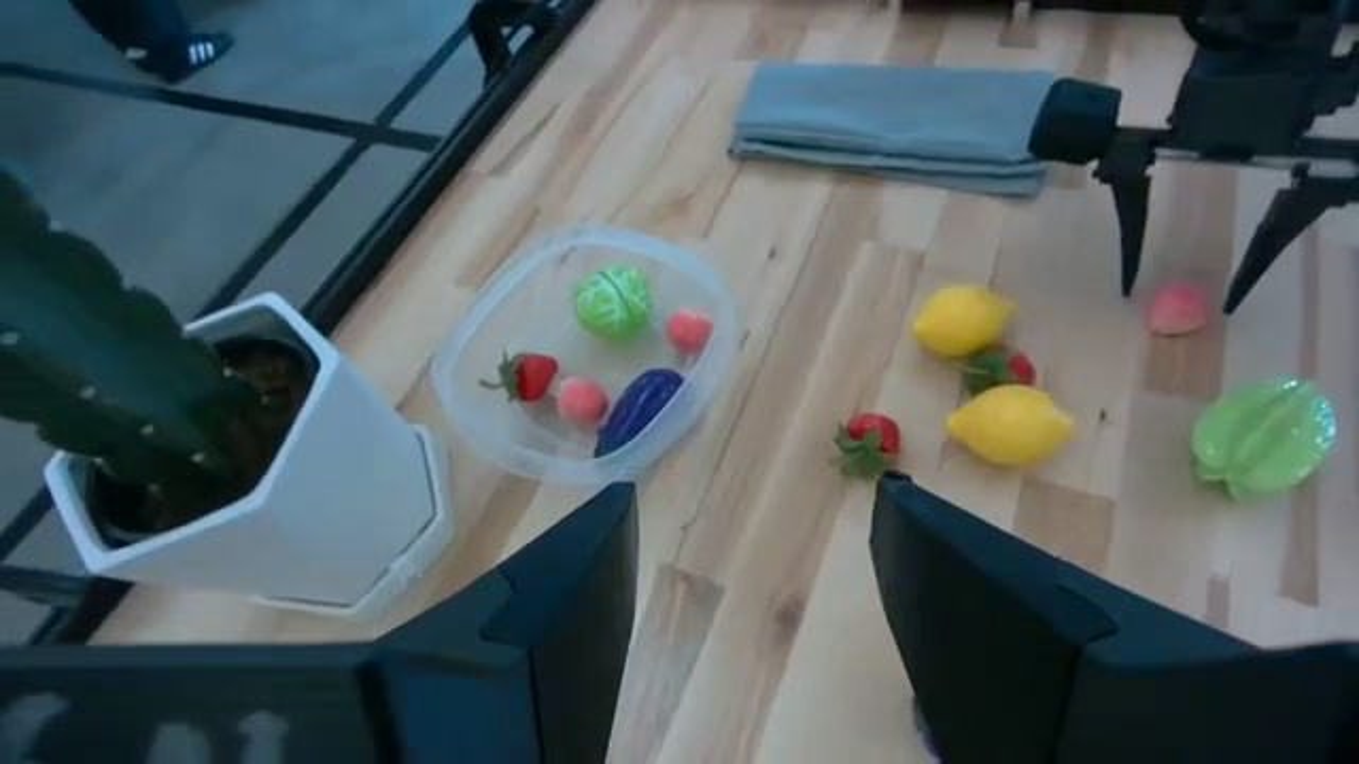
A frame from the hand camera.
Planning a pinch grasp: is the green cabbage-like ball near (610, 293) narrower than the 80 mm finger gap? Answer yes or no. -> yes
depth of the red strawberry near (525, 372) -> Around 431 mm.
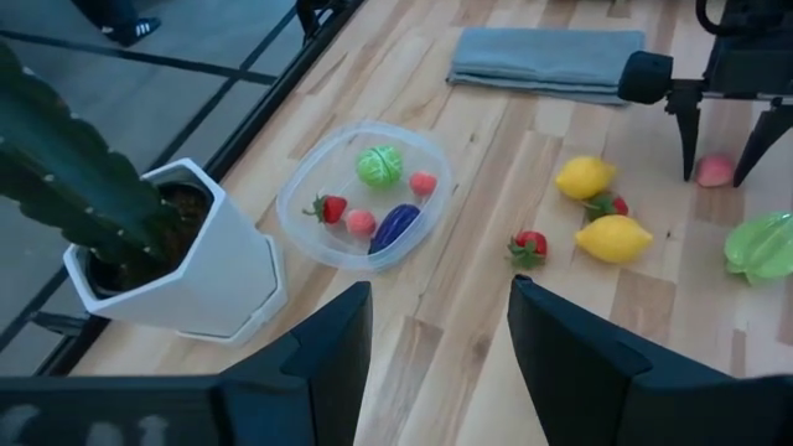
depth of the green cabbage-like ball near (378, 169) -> Around 436 mm.
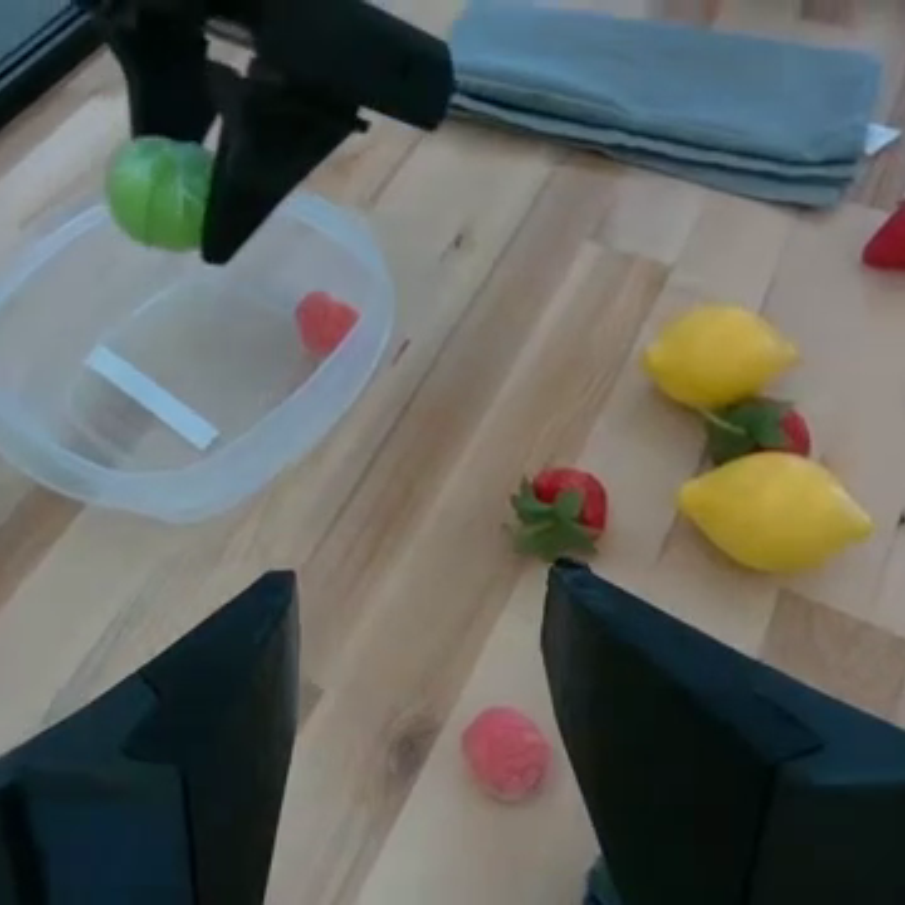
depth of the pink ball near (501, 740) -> Around 265 mm.
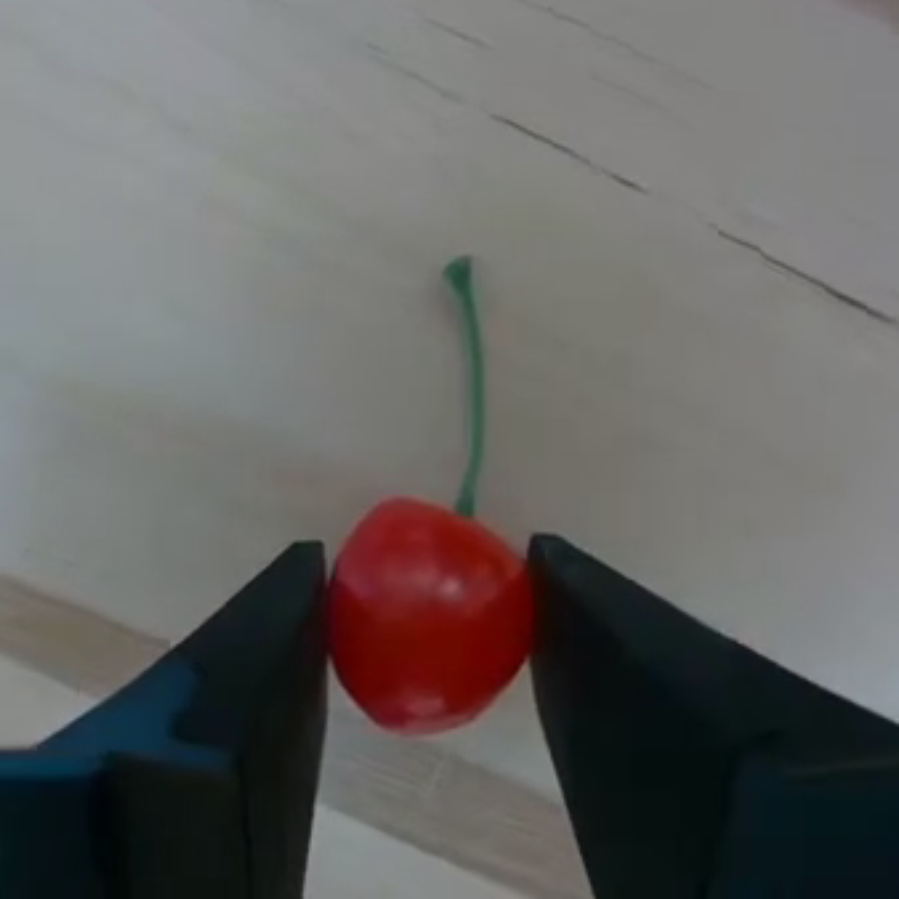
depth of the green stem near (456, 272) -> Around 108 mm.
